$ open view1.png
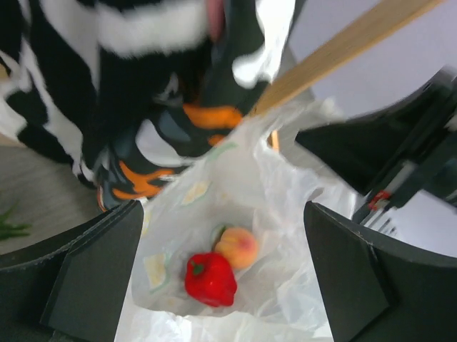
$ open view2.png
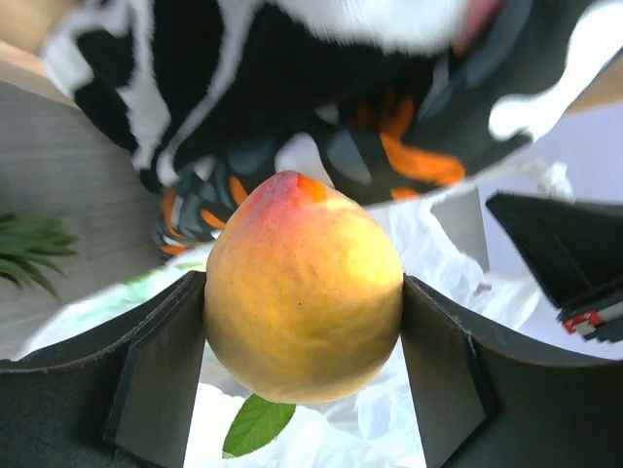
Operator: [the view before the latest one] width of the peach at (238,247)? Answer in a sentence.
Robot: The real-world width of the peach at (238,247) is close to 3 in.
